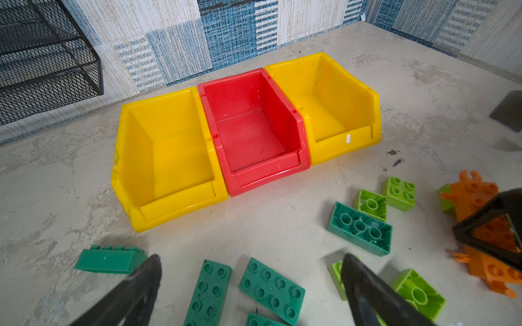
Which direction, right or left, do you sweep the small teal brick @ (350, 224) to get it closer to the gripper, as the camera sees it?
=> Left
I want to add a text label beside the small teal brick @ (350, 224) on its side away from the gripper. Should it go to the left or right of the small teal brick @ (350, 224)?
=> Right
